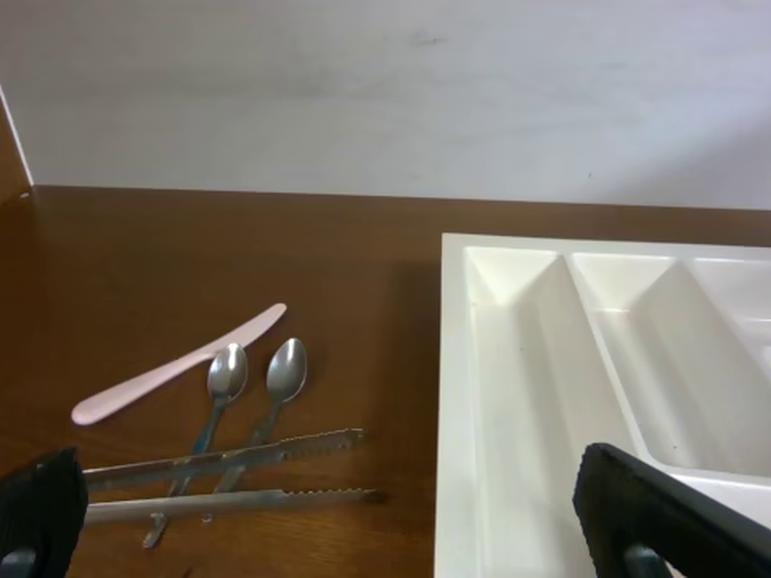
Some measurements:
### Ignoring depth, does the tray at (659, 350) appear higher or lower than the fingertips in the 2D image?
higher

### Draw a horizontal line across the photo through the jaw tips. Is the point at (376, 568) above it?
no

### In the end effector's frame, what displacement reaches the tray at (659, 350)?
right 23.5 cm, then down 13.2 cm, then forward 24.8 cm

